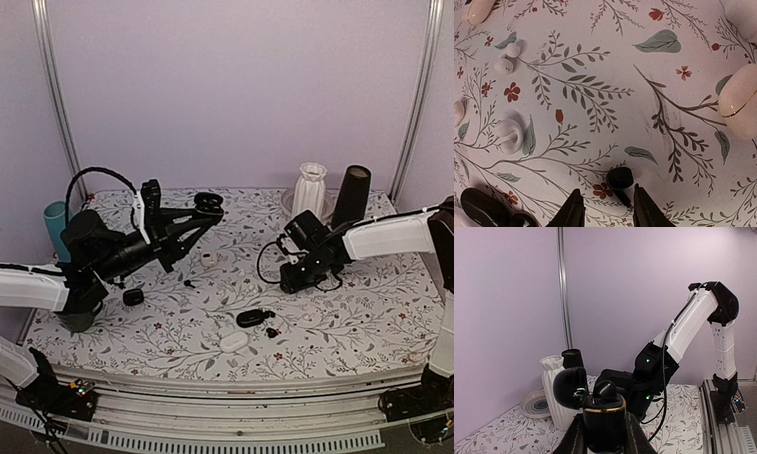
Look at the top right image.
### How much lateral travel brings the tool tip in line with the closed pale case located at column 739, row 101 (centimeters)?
right 8.1 centimeters

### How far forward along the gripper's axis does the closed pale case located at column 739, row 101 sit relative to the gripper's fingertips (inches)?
about 0.4 inches

